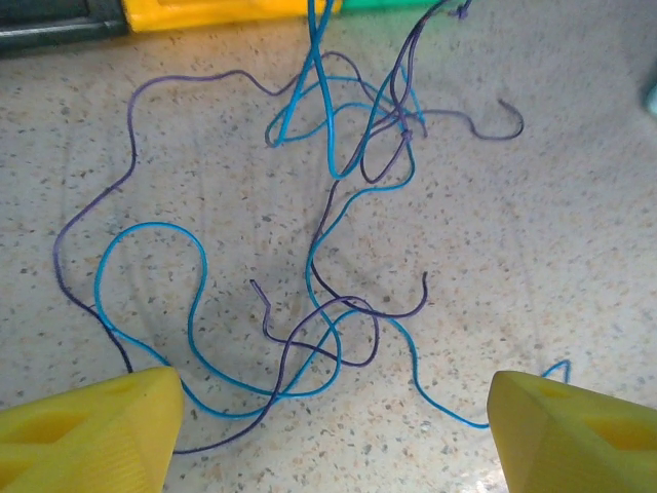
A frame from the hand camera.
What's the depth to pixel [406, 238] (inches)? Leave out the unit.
8.7
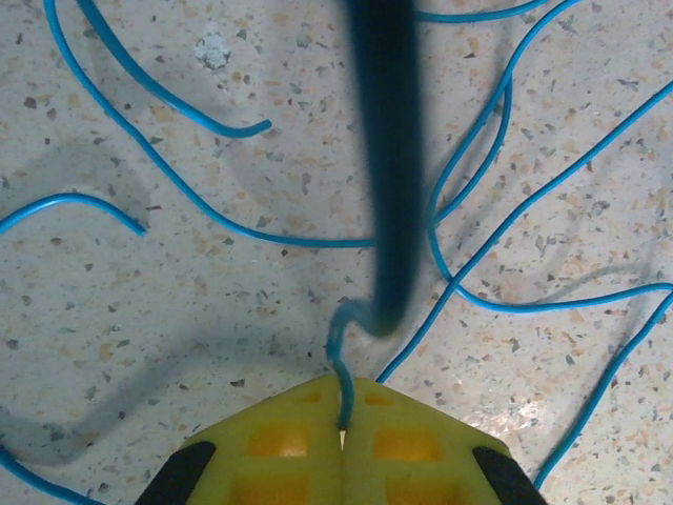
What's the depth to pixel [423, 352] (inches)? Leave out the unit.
4.0
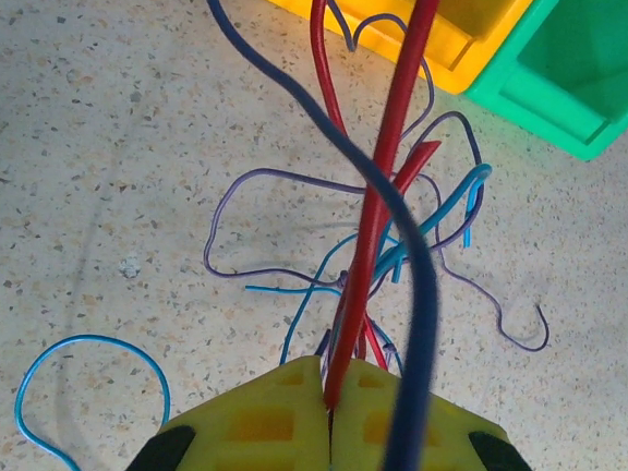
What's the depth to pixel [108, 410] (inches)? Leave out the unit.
6.4
